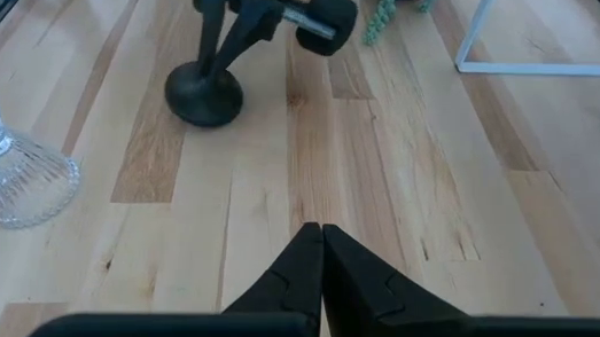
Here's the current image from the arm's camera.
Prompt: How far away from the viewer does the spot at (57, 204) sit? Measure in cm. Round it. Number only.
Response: 26

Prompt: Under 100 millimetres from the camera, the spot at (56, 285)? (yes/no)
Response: no

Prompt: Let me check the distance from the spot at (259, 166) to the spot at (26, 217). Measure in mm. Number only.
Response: 171

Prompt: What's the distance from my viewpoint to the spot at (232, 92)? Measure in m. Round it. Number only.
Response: 0.32

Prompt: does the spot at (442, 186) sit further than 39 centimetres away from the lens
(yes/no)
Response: no

